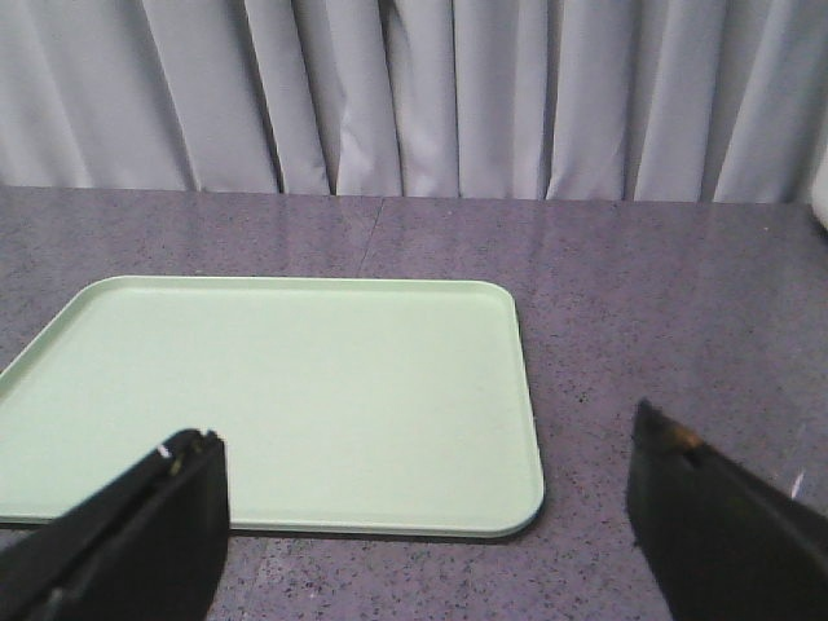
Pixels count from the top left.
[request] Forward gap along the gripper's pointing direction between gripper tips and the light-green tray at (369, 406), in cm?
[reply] Along where the gripper points, the separation between its tips and the light-green tray at (369, 406) is 28.8 cm.
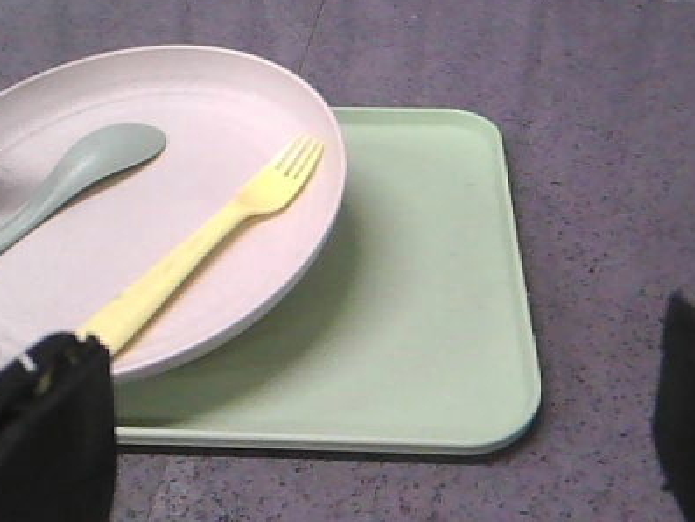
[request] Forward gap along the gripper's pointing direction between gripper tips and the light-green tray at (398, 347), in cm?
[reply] Along where the gripper points, the separation between its tips and the light-green tray at (398, 347) is 24.5 cm.
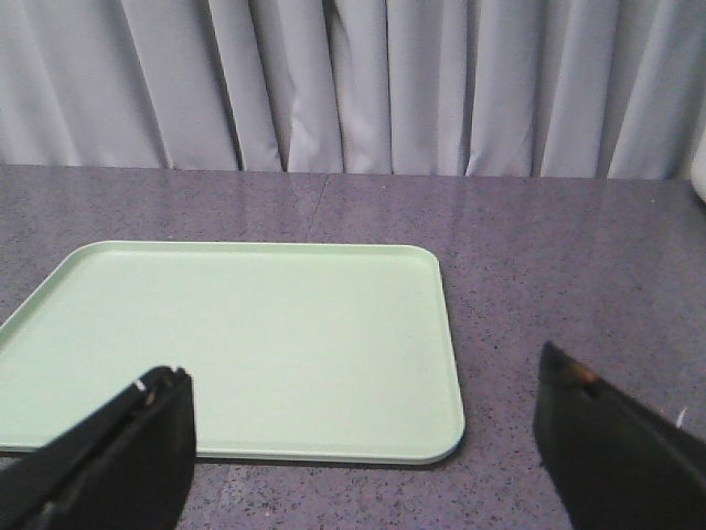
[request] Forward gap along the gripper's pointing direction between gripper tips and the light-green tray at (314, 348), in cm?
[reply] Along where the gripper points, the separation between its tips and the light-green tray at (314, 348) is 29.2 cm.
